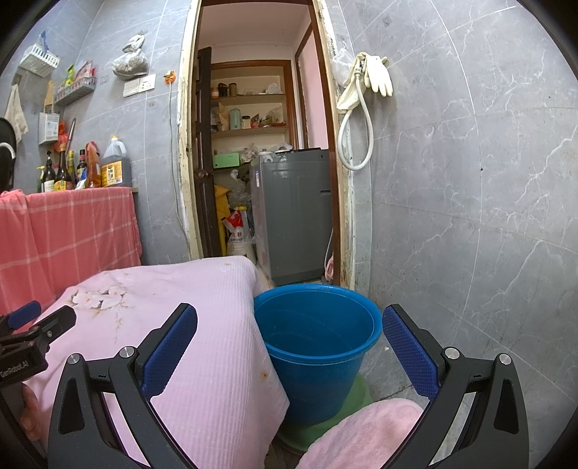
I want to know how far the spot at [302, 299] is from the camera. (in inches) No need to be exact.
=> 21 in
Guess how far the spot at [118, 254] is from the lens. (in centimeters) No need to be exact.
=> 61 cm
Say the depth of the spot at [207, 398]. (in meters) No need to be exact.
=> 0.15 m
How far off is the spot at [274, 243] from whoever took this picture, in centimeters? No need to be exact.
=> 135 cm
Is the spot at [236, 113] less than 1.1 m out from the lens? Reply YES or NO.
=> NO
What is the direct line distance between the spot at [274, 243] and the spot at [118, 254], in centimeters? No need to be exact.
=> 90 cm
